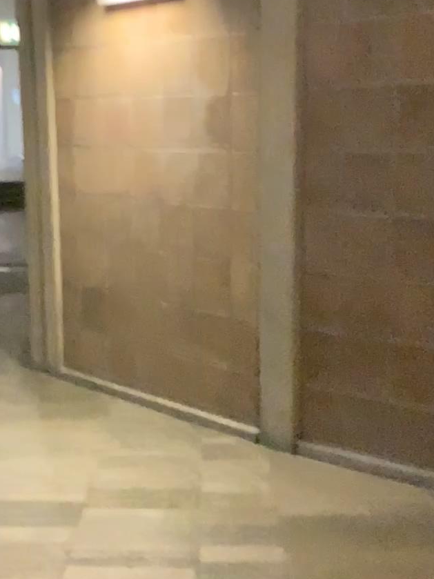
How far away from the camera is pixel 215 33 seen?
5.00 meters

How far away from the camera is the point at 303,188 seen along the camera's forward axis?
4.70 m

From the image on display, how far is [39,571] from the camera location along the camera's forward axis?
3.59m

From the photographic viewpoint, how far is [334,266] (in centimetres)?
464

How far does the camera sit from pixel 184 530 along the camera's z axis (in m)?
3.96

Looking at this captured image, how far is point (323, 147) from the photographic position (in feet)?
15.1

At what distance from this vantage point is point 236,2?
489 centimetres

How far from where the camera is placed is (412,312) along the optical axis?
4.42 m
